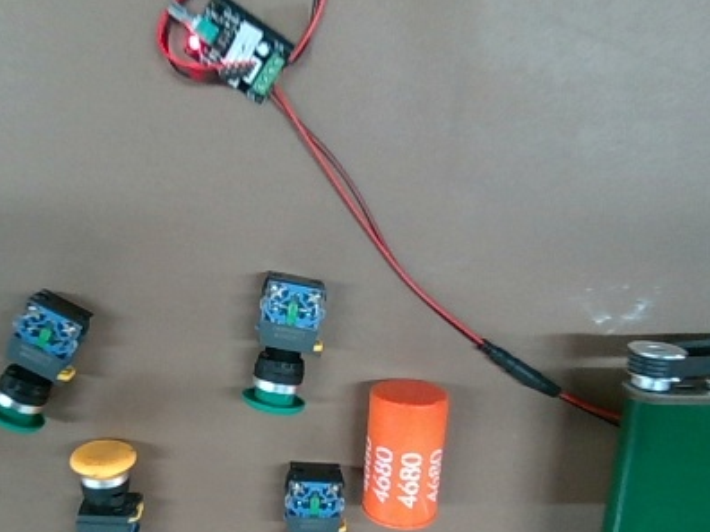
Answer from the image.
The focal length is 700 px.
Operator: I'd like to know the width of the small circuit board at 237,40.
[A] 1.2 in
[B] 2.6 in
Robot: A
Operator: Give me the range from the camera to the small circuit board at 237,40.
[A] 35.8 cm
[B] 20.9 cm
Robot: A
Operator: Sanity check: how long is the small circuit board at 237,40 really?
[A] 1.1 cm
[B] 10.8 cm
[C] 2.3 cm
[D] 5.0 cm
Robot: D
